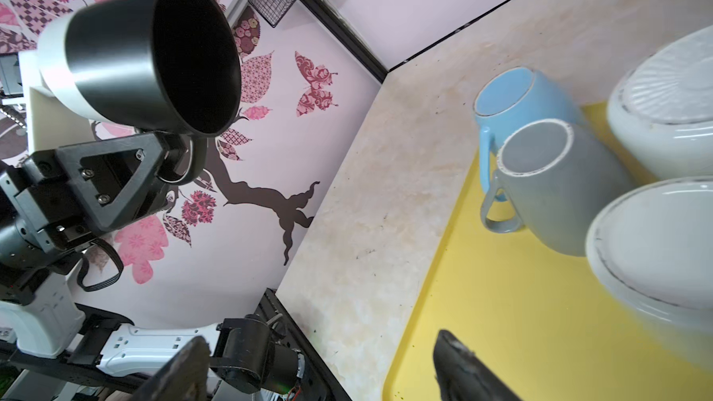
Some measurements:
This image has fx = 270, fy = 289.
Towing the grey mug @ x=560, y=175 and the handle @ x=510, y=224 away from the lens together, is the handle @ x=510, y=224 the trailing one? no
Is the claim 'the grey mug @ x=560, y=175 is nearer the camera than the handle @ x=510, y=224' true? yes
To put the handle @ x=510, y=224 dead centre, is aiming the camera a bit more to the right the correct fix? yes
